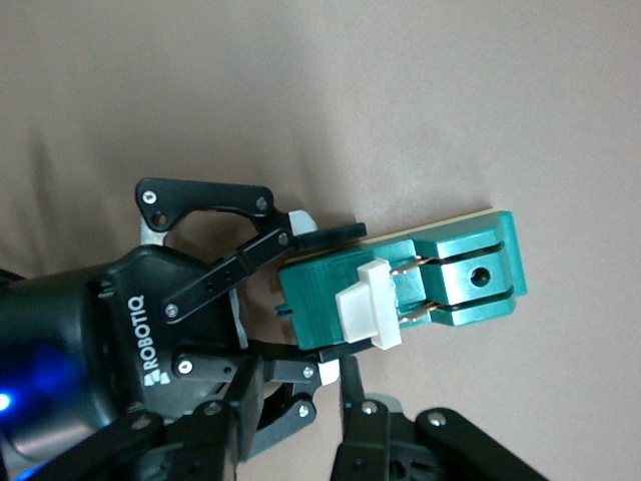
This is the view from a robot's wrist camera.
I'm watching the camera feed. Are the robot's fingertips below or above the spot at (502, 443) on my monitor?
Above.
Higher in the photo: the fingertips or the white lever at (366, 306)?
The white lever at (366, 306).
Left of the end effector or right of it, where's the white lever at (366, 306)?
Right.
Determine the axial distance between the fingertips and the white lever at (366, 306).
6 millimeters.
